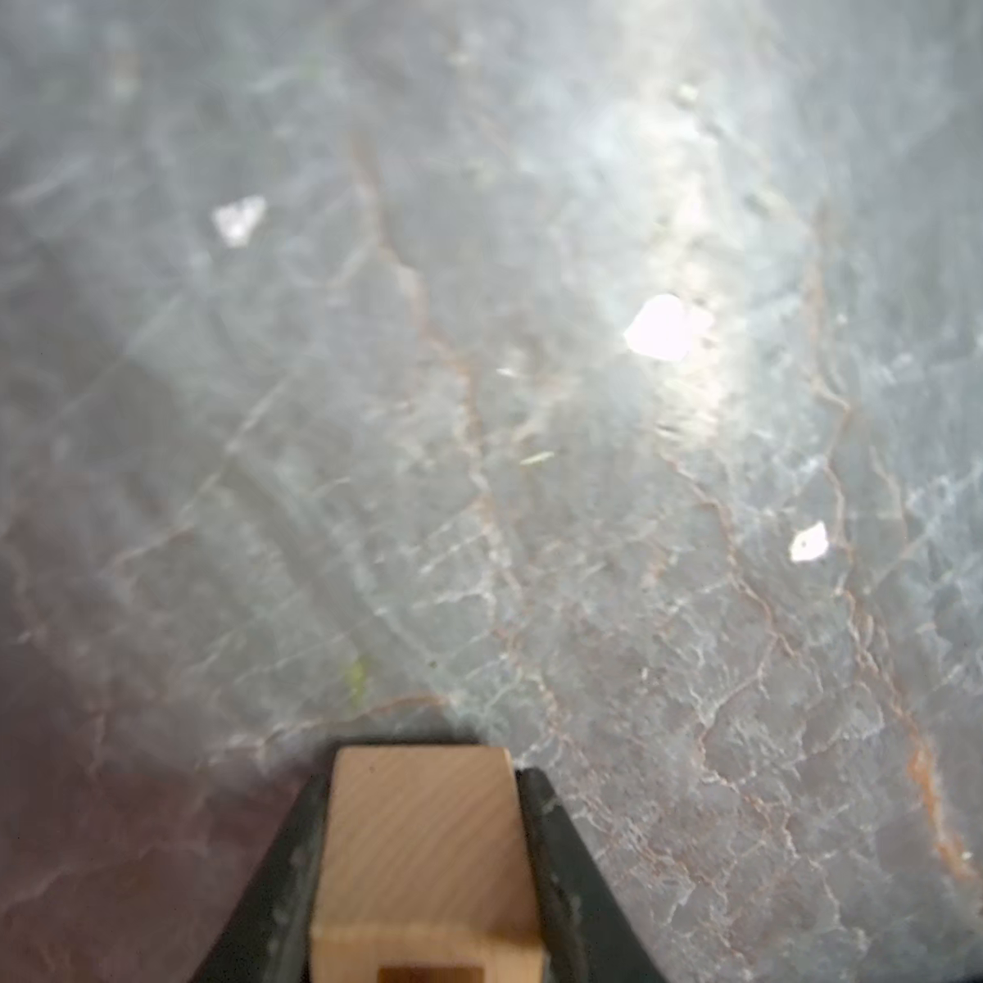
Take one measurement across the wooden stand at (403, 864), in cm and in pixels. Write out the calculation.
Actual size ≈ 2.9 cm
Edge pixels: (322, 864), (529, 864)
Size in the image = 529 - 322 = 207 px
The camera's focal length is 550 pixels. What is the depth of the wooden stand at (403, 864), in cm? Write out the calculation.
Distance = focal length × actual size / size in the image = 550 × 2.9 / 207 = 7.7 cm
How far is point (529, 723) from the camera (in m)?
0.10
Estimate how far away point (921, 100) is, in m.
0.07
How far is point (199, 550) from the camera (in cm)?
8.4
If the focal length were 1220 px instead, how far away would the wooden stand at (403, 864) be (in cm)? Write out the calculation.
Distance = focal length × actual size / size in the image = 1220 × 2.9 / 207 = 17.1 cm
